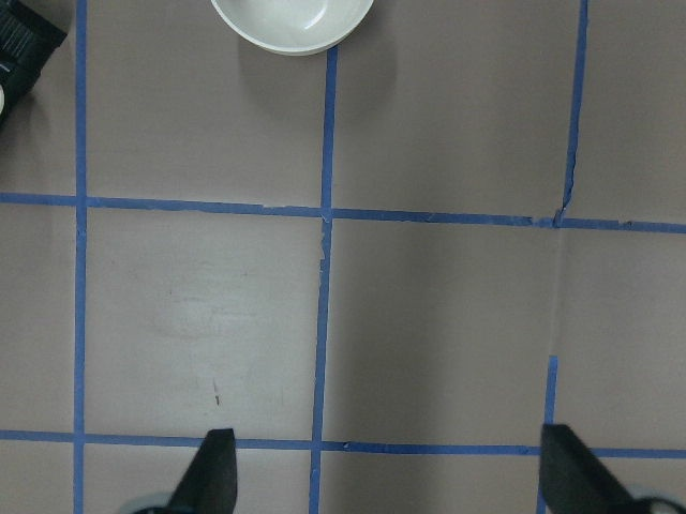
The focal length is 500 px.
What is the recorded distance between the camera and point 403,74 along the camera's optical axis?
48.6cm

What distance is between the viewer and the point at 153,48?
1.557 feet

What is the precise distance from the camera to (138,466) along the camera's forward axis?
0.506m

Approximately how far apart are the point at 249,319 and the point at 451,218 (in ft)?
0.745

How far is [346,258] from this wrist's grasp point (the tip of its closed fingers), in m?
0.343

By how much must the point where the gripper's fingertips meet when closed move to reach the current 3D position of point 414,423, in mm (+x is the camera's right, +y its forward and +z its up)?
(58, 354, -113)

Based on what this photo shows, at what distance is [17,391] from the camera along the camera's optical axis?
495 millimetres

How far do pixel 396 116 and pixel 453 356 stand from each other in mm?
249

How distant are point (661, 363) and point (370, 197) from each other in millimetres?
352

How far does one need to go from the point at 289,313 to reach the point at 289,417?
0.108 metres

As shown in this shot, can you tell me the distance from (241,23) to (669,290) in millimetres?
496

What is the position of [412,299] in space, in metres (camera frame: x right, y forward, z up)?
(0.067, 0.503, -0.041)

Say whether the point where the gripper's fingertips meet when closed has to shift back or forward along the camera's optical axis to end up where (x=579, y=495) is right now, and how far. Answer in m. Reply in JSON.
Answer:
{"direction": "back", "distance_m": 0.040}

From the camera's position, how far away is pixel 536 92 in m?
0.492

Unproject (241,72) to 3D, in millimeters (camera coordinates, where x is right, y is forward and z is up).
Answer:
(-100, 479, 180)

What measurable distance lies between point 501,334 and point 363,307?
0.144 meters

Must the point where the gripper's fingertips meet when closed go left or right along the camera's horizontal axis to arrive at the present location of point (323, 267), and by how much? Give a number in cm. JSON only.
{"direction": "left", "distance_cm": 3.5}

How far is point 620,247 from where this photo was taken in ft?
1.663

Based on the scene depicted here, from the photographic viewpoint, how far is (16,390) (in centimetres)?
49.4

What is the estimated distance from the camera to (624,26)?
491mm

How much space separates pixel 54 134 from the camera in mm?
477

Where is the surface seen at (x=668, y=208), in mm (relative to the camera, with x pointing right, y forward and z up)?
(329, 506, 52)
